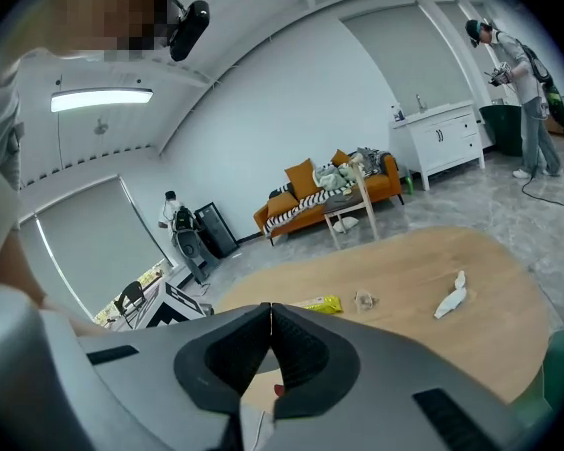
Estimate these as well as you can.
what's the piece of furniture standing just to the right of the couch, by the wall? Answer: it's a white cabinet with doors and drawers.
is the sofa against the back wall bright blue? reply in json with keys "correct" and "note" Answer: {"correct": false, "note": "the sofa is orange-brown, not bright blue"}
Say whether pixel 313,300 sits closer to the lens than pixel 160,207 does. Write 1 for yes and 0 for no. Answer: 1
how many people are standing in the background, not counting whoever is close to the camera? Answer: there are two people standing in the background.
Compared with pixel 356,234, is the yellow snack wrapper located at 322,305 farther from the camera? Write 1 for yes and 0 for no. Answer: 0
